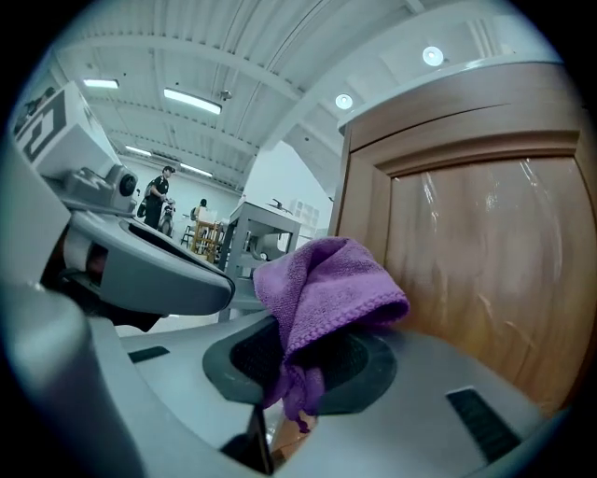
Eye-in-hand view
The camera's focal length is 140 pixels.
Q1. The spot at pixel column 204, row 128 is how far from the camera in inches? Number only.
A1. 94.1

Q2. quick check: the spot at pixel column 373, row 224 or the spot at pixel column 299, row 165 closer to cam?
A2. spot at pixel column 373, row 224

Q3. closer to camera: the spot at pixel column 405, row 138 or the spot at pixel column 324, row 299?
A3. spot at pixel column 324, row 299

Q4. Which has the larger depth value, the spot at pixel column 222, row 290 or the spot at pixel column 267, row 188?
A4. spot at pixel column 267, row 188

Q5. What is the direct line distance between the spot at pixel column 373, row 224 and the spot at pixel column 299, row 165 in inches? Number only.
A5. 182.6

